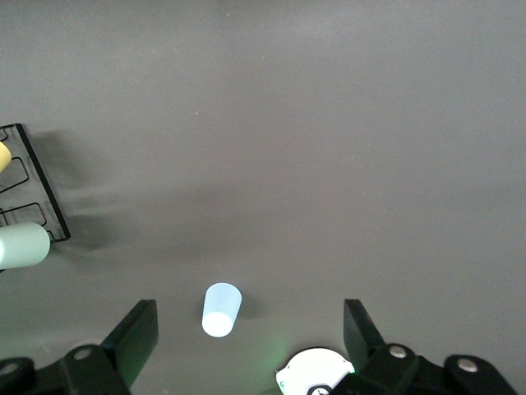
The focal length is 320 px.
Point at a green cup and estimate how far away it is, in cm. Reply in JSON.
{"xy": [24, 246], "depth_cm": 50.0}
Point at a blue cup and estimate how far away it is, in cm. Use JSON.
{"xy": [222, 309], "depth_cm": 59.2}
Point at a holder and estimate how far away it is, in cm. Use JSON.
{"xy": [34, 189], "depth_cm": 59.3}
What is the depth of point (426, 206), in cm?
59.9
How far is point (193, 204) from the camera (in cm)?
60.1
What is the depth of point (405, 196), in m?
0.592
